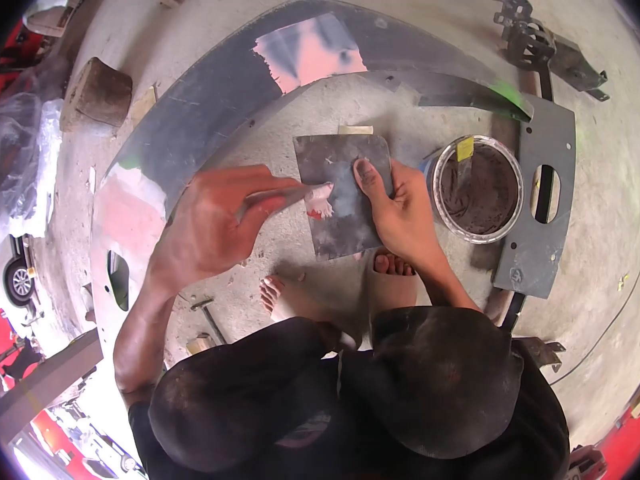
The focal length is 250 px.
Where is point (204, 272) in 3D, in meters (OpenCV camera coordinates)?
(-0.097, 0.027, 0.190)

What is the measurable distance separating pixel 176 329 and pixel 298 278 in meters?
0.58

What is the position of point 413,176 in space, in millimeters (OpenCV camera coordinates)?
(88, -61, 218)

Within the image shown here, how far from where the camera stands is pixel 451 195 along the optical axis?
492 mm

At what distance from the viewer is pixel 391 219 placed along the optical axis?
219 mm

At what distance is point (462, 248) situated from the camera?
1.717 ft

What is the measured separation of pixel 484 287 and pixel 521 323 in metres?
0.22

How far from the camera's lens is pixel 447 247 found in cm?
52.3

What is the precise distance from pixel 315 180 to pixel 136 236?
1.117ft

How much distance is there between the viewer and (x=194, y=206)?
0.556 ft

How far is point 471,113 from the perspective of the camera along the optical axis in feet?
1.46

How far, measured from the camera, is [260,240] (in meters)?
0.61

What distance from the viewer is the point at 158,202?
0.32m

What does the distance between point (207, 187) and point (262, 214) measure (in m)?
0.06

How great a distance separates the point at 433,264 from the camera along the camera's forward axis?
23.0cm

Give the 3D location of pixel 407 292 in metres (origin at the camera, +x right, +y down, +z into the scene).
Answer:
(0.188, 0.113, 0.500)

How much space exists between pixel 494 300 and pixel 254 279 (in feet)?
2.15

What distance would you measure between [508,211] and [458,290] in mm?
211
